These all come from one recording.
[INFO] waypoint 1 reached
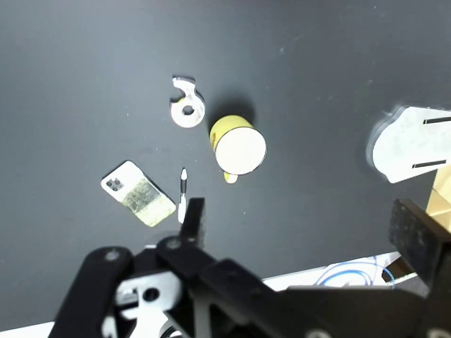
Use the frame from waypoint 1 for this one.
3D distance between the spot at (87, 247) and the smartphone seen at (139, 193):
17.1 cm
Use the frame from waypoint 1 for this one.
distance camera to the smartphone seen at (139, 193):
69.6 cm
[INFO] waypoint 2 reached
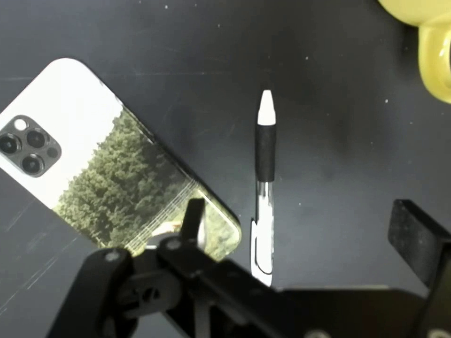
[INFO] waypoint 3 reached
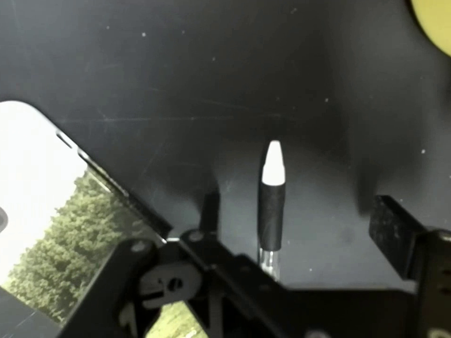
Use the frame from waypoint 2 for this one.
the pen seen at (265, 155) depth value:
20.4 cm
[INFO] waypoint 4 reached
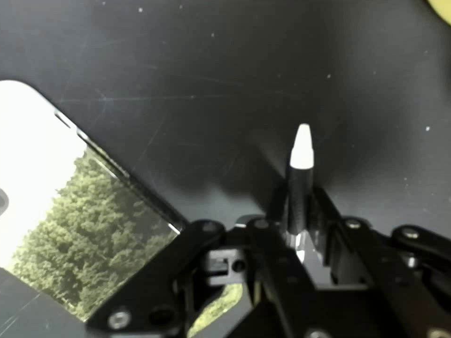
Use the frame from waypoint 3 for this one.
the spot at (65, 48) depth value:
13.8 cm
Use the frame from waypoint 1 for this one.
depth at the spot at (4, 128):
59.2 cm
